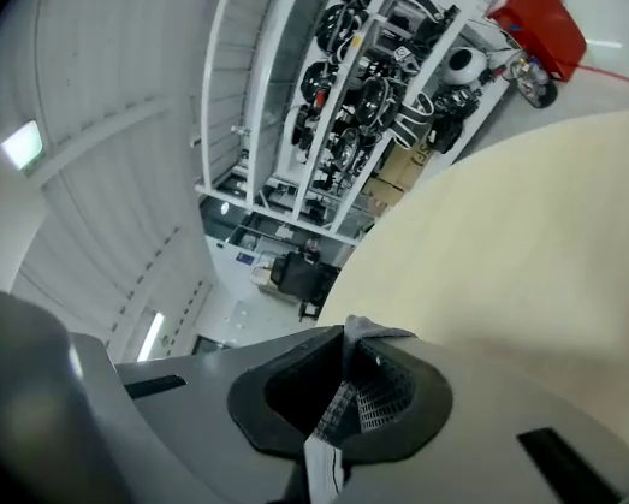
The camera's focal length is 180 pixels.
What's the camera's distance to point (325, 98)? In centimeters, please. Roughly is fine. 81
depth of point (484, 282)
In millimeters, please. 97
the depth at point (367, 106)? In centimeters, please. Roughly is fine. 82
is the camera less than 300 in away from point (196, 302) Yes
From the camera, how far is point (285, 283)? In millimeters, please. 2155
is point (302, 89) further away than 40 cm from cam Yes
